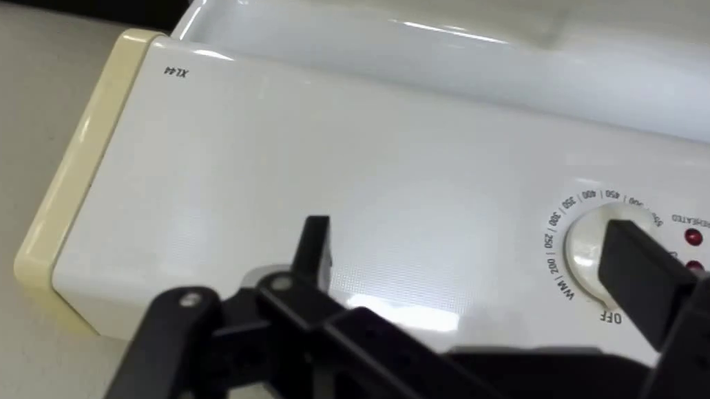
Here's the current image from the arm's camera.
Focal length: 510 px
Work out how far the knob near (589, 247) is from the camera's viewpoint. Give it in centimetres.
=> The knob near (589, 247) sits about 25.6 centimetres away.
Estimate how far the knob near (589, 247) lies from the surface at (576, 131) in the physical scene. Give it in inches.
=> Straight line: 2.9 inches.
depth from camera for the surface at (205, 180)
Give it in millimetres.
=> It's about 276 millimetres away.
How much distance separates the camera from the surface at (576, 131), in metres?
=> It's roughly 0.289 metres from the lens.
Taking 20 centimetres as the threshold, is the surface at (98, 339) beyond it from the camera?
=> yes
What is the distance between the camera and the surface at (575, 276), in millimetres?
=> It's 256 millimetres away.
